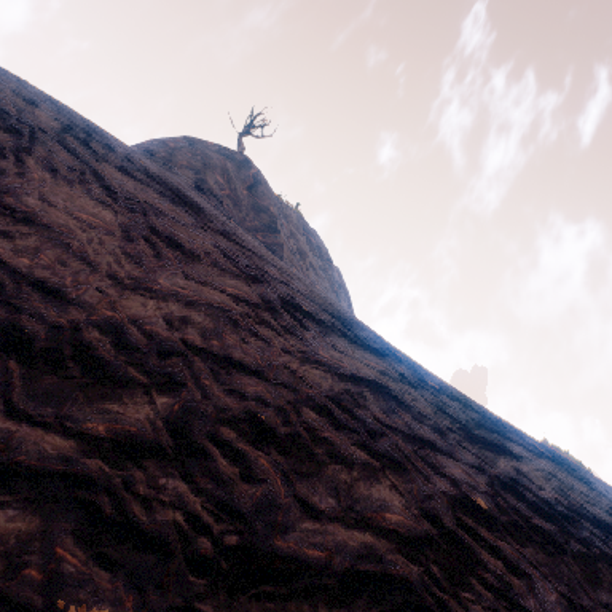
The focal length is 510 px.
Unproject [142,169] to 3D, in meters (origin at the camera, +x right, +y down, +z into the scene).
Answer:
(-4.44, -3.74, 13.59)

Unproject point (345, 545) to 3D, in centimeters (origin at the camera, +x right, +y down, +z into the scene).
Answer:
(37, 226, 512)

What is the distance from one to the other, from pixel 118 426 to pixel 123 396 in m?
0.54

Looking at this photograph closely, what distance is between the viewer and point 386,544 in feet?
17.7

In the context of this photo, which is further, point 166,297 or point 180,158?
point 180,158

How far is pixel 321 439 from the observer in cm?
661

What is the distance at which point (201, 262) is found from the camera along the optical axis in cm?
1011

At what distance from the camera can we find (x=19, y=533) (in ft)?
12.8

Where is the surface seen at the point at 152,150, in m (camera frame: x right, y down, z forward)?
(-7.22, -7.35, 23.38)

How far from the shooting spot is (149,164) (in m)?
15.0

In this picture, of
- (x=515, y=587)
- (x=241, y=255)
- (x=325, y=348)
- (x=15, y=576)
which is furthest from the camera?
(x=241, y=255)

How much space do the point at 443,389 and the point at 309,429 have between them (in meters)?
4.99

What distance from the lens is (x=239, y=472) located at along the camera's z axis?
5506 millimetres

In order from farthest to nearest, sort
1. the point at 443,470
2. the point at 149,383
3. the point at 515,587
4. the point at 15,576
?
the point at 443,470 > the point at 149,383 > the point at 515,587 > the point at 15,576

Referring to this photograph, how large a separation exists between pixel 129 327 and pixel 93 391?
5.02 ft

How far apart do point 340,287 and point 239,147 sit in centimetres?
1064

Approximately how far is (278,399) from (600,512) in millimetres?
5511

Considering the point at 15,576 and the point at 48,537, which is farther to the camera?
the point at 48,537

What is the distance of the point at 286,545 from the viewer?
4836mm

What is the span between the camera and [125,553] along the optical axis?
4136mm

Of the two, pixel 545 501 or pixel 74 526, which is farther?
pixel 545 501

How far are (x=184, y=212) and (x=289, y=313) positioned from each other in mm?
4269

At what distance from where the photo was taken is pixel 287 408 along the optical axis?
22.7ft
